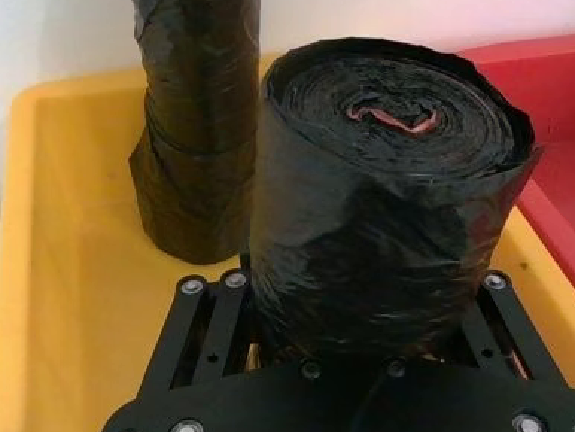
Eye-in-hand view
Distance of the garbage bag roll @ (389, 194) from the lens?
Approximately 9.4 cm
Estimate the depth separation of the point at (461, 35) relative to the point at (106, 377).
Approximately 6.6 cm
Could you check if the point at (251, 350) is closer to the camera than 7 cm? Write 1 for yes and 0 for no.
0
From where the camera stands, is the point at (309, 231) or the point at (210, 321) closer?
The point at (309, 231)
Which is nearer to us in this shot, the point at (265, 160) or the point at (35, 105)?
The point at (265, 160)
